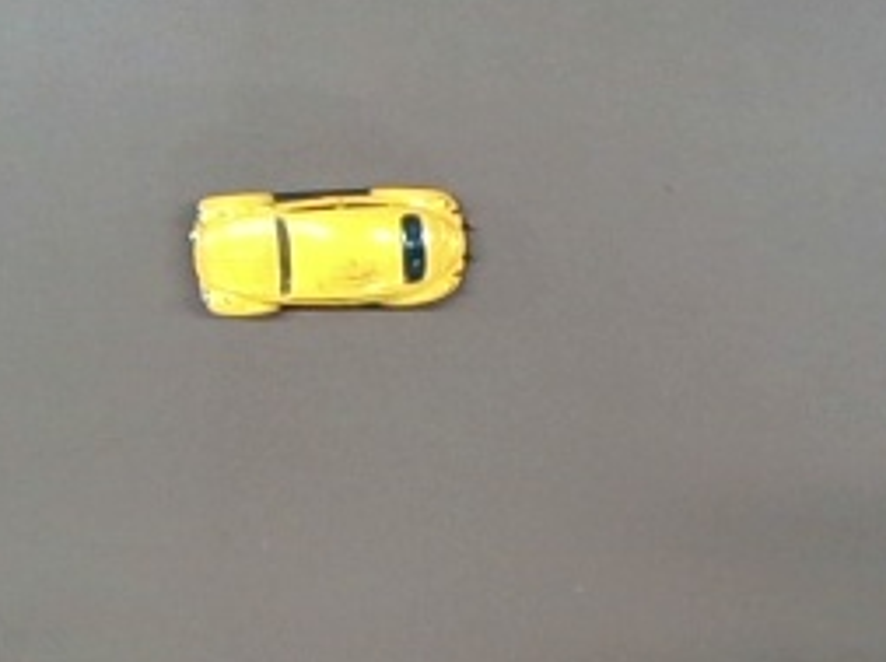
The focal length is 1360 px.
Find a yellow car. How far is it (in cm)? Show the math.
Location: (386, 246)
Opposite edges: (195, 256), (464, 244)
Apparent span = sqrt((464 - 195)^2 + (256 - 244)^2) = 269 px
True span ≈ 10.5 cm
Distance = focal length * true span / apparent span = 1360 * 10.5 / 269 = 53.1 cm
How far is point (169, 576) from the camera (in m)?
0.578
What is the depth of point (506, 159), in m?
0.548
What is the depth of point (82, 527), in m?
0.574
